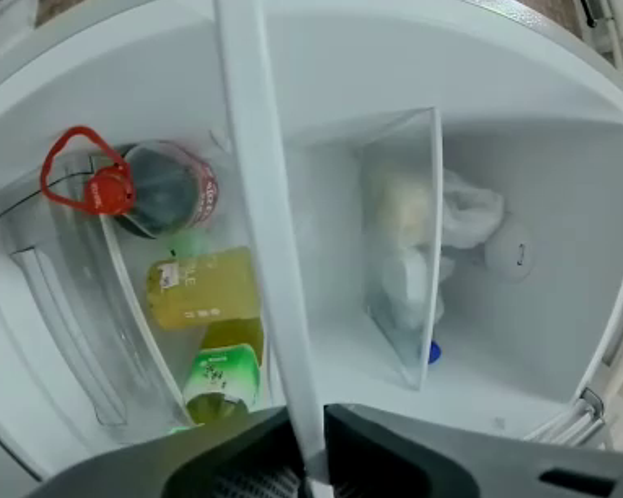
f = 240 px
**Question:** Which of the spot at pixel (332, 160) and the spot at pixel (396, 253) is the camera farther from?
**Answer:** The spot at pixel (332, 160)

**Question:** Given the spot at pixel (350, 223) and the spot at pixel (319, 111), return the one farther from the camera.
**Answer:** The spot at pixel (350, 223)

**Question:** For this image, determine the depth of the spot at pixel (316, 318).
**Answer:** 0.599 m

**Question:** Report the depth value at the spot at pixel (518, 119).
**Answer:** 0.242 m

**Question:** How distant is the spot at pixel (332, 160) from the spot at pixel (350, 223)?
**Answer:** 0.143 m

